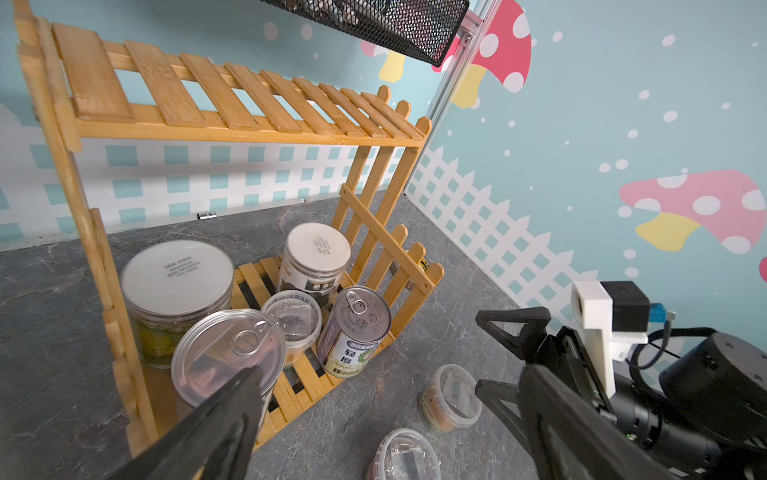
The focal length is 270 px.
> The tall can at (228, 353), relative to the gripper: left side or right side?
My answer: left.
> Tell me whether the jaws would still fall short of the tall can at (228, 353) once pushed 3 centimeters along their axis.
yes
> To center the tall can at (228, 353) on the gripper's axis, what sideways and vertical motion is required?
Move the gripper 12.1 centimeters to the left and 8.1 centimeters down.
